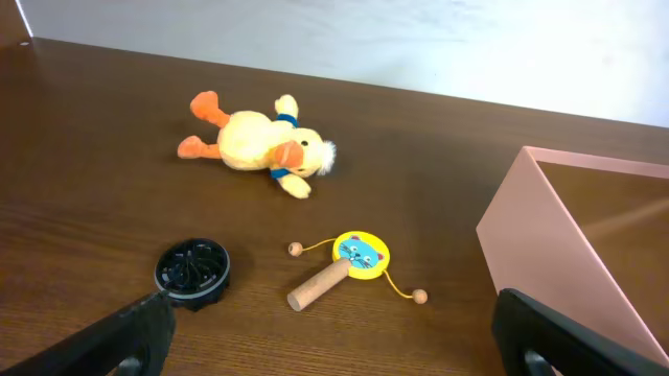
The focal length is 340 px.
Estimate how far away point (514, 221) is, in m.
0.271
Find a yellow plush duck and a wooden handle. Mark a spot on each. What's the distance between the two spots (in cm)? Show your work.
Yellow plush duck: pixel (261, 144), depth ≈ 33.7 cm
Wooden handle: pixel (312, 288), depth ≈ 25.1 cm
Difference in the image plane ≈ 13.0 cm
Depth difference = 33.7 - 25.1 = 8.6 cm
Total distance = √(difference in the image plane² + depth difference²) = √(13.0² + 8.6²) = 15.6 cm
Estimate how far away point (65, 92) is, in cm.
45.3
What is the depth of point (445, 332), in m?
0.254
